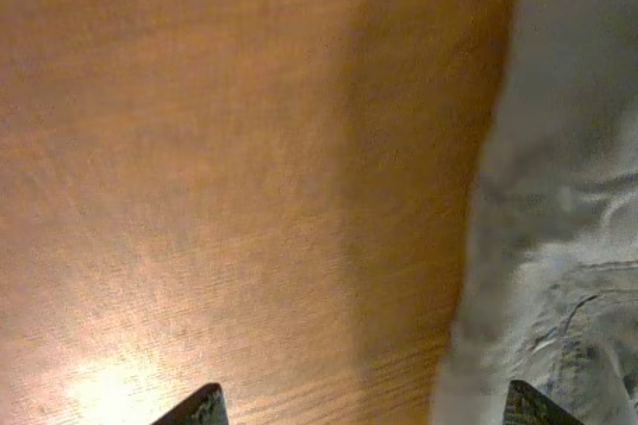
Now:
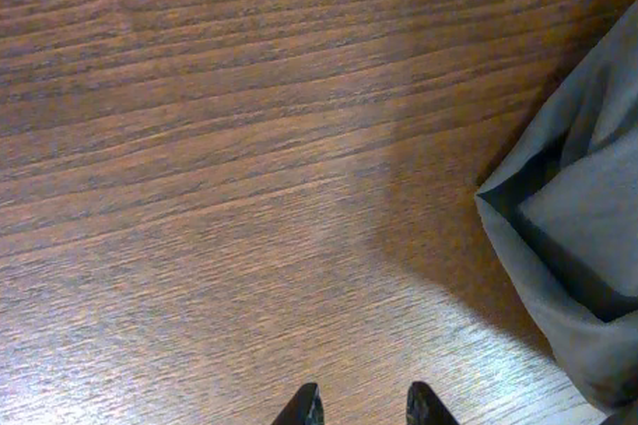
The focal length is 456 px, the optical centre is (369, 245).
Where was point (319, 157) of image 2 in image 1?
[238, 72]
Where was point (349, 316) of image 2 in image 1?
[282, 232]
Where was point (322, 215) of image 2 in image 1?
[246, 130]
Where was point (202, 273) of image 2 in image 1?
[139, 178]
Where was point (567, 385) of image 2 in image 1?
hidden
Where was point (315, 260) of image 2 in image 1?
[244, 174]
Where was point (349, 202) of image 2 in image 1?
[271, 118]
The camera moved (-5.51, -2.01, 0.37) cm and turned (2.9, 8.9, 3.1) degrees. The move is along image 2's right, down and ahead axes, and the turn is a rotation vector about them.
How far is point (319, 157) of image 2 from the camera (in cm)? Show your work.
In image 1: (238, 72)
Lens distortion: small
Without the rotation = (238, 72) rotated by (-2.9, -8.9, -3.1) degrees = (151, 98)
Disparity in x = 151 - 319 = -168 px
Pixels from centre = 151 - 369 = -218 px
Depth = (focal length * move right - pixels from centre * move ahead) / disparity = (456 * (-5.51) - (-218) * 0.37) / (-168) = (-2512.56 - (-80.66)) / (-168) = -2431.9 / (-168) = 14.5 cm
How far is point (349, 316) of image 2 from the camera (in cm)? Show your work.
In image 1: (282, 232)
Lens distortion: small
Without the rotation = (282, 232) rotated by (-2.9, -8.9, -3.1) degrees = (206, 262)
Disparity in x = 206 - 349 = -143 px
Pixels from centre = 206 - 369 = -163 px
Depth = (focal length * move right - pixels from centre * move ahead) / disparity = (456 * (-5.51) - (-163) * 0.37) / (-143) = (-2512.56 - (-60.31)) / (-143) = -2452.25 / (-143) = 17.1 cm
